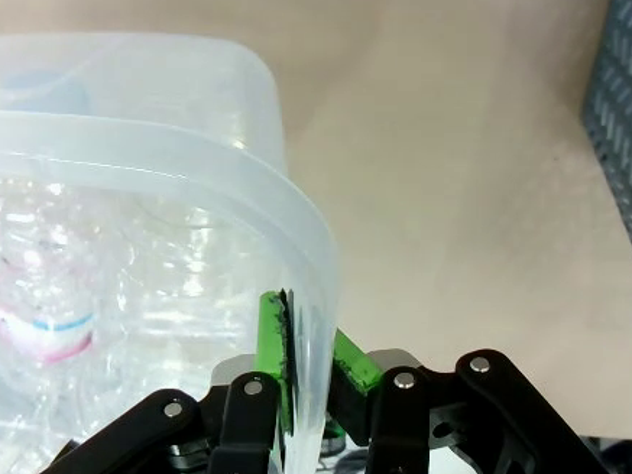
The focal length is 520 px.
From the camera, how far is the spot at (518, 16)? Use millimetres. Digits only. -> 232
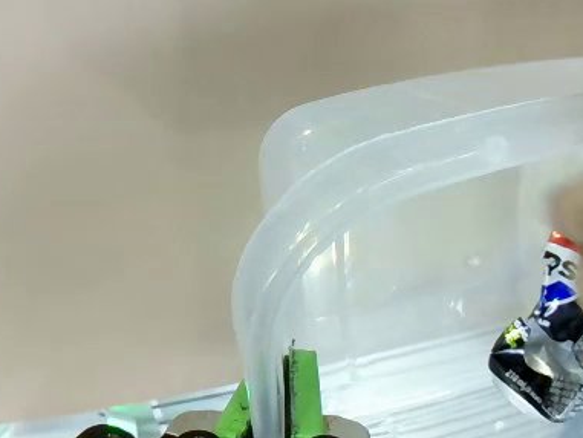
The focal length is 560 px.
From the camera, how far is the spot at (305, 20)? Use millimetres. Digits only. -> 336
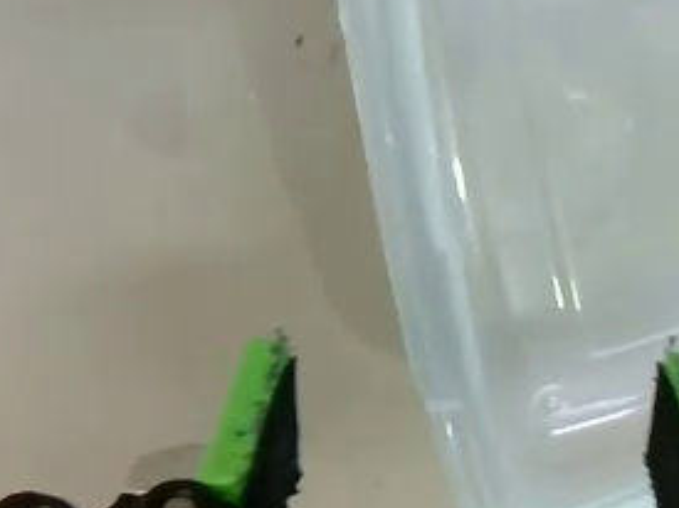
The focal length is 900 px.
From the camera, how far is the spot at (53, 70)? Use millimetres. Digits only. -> 188
